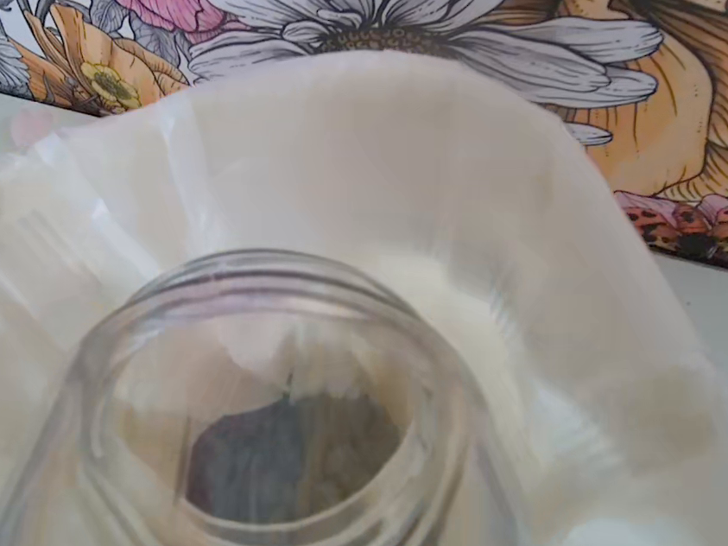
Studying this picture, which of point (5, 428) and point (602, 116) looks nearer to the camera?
point (5, 428)

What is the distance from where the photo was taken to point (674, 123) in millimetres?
418

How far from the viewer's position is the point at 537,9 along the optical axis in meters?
0.37

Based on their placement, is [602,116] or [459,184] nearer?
[459,184]

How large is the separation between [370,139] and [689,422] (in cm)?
12.9

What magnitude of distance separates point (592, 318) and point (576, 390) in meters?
0.03

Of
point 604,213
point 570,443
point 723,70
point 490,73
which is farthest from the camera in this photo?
point 490,73

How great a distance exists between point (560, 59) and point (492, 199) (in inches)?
8.21

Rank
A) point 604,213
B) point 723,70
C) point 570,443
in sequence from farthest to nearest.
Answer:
point 723,70, point 570,443, point 604,213

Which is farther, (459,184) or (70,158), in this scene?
(459,184)

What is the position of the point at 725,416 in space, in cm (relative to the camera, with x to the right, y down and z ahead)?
(8.7, 3.4, 16.3)

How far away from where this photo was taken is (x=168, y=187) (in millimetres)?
218

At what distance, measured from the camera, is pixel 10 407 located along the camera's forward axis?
0.22 m

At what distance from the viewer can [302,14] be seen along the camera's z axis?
411mm

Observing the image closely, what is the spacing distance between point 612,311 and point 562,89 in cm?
26.2

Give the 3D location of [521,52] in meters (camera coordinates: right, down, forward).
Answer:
(0.094, -0.129, 0.395)

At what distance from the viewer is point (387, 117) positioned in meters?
0.22

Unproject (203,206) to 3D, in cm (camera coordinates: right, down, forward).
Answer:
(-6.7, -2.5, 23.0)

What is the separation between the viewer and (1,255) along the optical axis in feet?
0.67

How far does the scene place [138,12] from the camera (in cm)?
44.6

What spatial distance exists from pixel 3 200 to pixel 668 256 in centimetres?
49.8

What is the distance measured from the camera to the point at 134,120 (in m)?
0.20

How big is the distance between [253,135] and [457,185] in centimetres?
7.9
